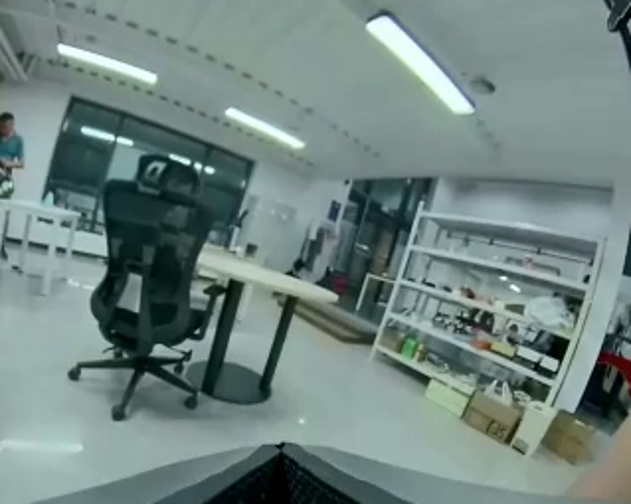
Q: I'd like the distance from the camera to pixel (473,437). Round it.
A: 7ft
Q: what is distance of pixel (58,388) to the camera
Round it.
A: 3ft
Q: How far away does pixel (127,212) sit from the point where this was shot? Round it.
A: 4ft
